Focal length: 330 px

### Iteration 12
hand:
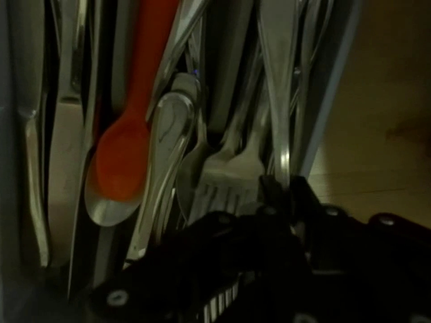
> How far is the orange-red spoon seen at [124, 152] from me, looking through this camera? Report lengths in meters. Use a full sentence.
The orange-red spoon seen at [124, 152] lies at roughly 0.205m from the camera.
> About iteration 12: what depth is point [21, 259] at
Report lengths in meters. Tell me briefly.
Measured from the camera, point [21, 259] is 0.238m away.

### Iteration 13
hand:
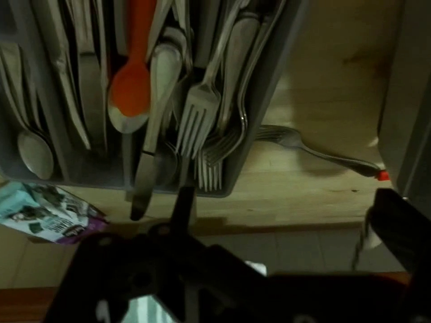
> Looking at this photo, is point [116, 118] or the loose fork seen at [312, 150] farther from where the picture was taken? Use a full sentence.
Seen from the camera, of point [116, 118] and the loose fork seen at [312, 150] the further one is the loose fork seen at [312, 150].
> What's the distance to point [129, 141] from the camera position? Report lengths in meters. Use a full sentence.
From where the picture was taken, point [129, 141] is about 0.340m away.

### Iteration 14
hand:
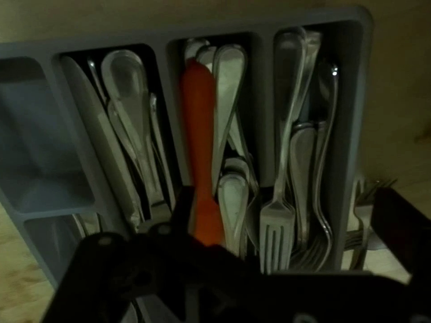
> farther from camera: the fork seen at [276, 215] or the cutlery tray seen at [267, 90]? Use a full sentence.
As for the fork seen at [276, 215] and the cutlery tray seen at [267, 90], the farther away is the fork.
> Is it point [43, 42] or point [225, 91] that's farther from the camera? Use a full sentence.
Between point [43, 42] and point [225, 91], the object deeper in the scene is point [225, 91].
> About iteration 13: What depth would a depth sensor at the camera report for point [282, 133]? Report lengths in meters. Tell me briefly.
The camera sees point [282, 133] at a depth of 0.379m.
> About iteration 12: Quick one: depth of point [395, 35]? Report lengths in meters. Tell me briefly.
The range from the camera to point [395, 35] is 0.224m.

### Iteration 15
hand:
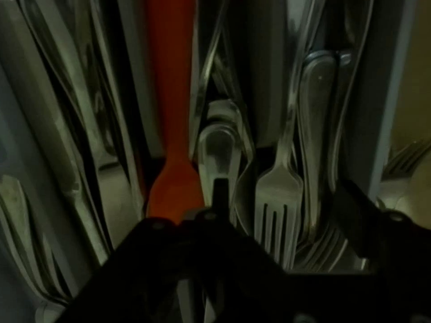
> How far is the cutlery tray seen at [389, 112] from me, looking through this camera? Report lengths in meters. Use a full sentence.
The camera is separated from the cutlery tray seen at [389, 112] by 0.168m.

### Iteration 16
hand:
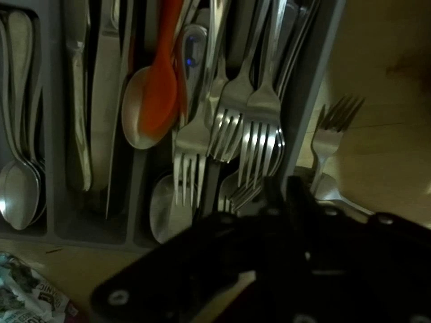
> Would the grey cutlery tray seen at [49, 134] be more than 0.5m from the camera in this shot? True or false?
False.
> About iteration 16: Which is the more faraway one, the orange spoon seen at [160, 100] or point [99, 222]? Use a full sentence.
For the orange spoon seen at [160, 100] versus point [99, 222], the deeper object is point [99, 222].
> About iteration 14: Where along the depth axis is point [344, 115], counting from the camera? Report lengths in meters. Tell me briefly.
Point [344, 115] appears at a camera distance of 0.229m.
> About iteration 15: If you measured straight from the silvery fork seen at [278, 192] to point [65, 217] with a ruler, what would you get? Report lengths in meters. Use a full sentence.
A string stretched from the silvery fork seen at [278, 192] to point [65, 217] would measure 0.127m.
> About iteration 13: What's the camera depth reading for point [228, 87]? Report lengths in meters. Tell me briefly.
Point [228, 87] sits 0.298m from the camera.
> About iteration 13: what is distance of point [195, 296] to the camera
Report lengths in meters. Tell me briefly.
Point [195, 296] sits 0.097m from the camera.
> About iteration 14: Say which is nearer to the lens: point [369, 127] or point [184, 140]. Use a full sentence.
Comparing how far point [369, 127] and point [184, 140] are from the camera, the nearer is point [184, 140].
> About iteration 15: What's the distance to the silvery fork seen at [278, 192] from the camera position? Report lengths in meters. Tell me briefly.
The depth of the silvery fork seen at [278, 192] is 0.202m.
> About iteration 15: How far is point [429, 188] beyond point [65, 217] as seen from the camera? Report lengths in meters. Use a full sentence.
From the viewpoint, point [429, 188] is farther than point [65, 217] by approximately 0.060m.
